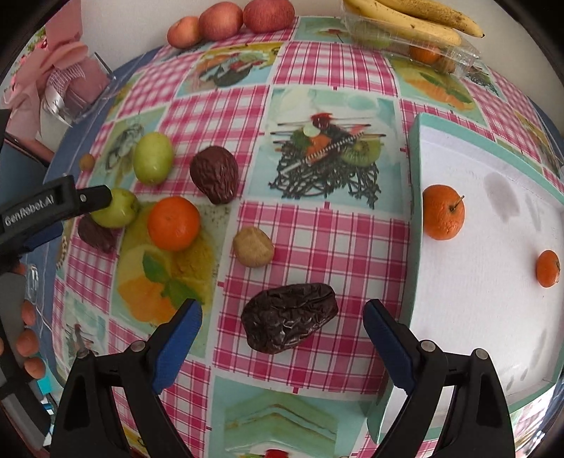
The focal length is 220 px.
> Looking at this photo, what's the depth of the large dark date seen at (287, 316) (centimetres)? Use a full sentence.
From the lens, the large dark date seen at (287, 316) is about 10.6 cm away.
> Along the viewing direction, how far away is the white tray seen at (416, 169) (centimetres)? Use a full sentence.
Measured from the camera, the white tray seen at (416, 169) is 11.5 cm away.
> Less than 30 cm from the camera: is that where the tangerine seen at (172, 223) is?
Yes.
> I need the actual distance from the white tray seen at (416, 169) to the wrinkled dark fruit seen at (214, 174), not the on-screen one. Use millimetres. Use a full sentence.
The real-world distance between the white tray seen at (416, 169) and the wrinkled dark fruit seen at (214, 174) is approximately 133 mm.
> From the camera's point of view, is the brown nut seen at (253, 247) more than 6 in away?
No.
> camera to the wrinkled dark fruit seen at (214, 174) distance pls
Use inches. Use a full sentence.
The wrinkled dark fruit seen at (214, 174) has a depth from the camera of 5.2 in.
